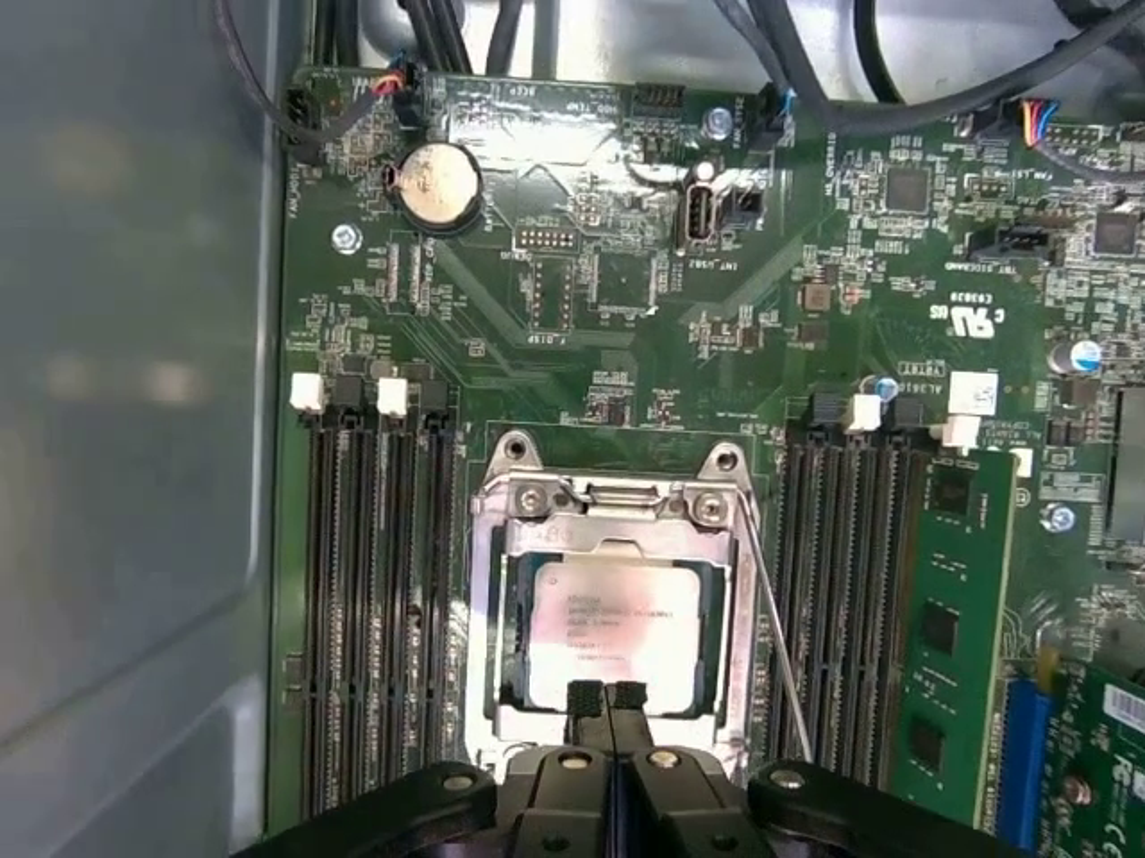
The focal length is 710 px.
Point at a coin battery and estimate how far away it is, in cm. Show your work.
Pixel: (435, 186)
Edge pixels: (413, 150), (467, 228)
Apparent span = sqrt((467 - 413)^2 + (228 - 150)^2) = 95 px
True span ≈ 2.3 cm
Distance = focal length * true span / apparent span = 710 * 2.3 / 95 = 17.2 cm
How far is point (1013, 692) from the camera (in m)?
0.19
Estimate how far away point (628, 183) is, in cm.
18.5
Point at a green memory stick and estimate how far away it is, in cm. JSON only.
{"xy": [940, 626], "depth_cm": 17.3}
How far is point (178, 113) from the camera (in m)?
0.13
